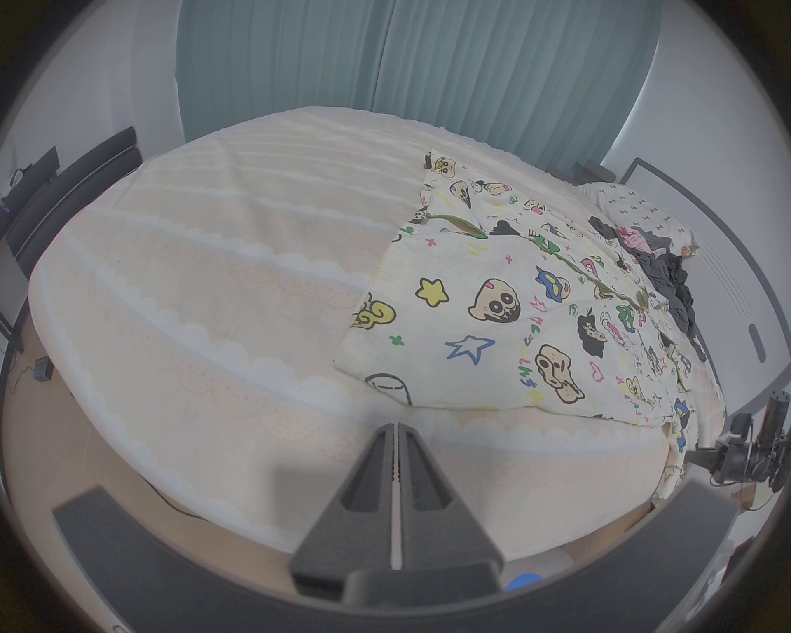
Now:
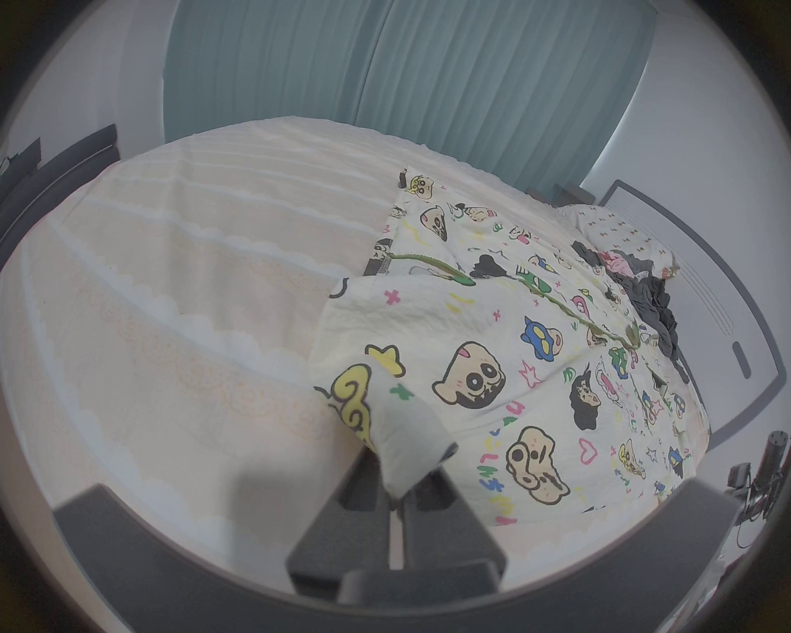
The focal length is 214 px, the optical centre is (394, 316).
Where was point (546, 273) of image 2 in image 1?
[556, 238]
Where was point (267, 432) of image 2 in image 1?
[356, 318]
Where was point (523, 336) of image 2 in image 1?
[537, 279]
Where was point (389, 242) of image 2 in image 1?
[426, 208]
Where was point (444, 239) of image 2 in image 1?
[469, 206]
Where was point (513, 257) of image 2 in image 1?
[527, 224]
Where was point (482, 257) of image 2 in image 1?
[499, 222]
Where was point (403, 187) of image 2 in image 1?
[429, 168]
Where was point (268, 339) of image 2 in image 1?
[349, 266]
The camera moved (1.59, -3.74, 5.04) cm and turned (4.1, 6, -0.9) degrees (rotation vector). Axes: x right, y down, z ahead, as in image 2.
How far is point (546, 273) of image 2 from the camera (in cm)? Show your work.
Match in image 1: (556, 238)
Lens distortion: too large to triangulate
Estimated depth ~ 24.1 cm
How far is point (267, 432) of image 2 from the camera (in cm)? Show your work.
Match in image 1: (356, 318)
Lens distortion: too large to triangulate
Estimated depth ~ 7.3 cm
